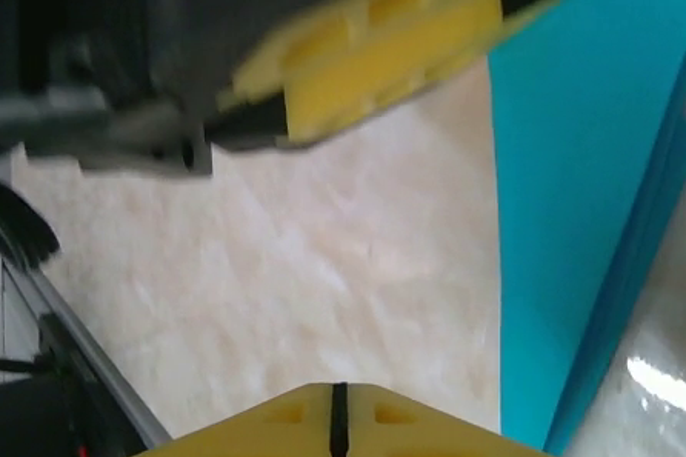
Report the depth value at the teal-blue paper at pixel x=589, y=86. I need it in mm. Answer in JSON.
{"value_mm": 110}
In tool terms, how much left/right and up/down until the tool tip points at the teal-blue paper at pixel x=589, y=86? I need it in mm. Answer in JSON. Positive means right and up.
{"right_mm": 45, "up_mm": 41}
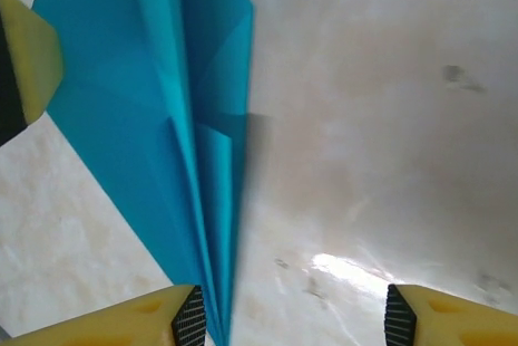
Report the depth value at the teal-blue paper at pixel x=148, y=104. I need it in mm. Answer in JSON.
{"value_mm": 159}
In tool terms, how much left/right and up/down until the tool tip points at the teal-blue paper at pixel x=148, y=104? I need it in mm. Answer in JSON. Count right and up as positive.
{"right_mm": -53, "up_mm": 15}
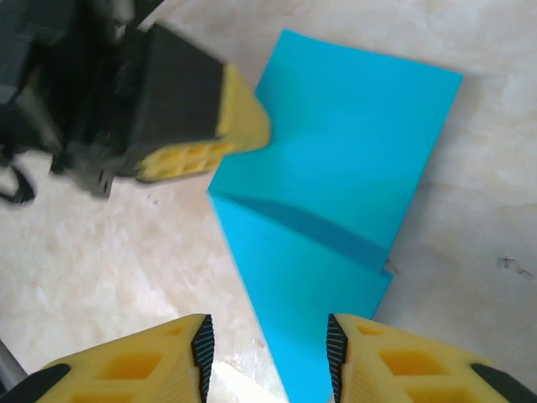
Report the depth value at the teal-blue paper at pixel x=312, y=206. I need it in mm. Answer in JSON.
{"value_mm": 168}
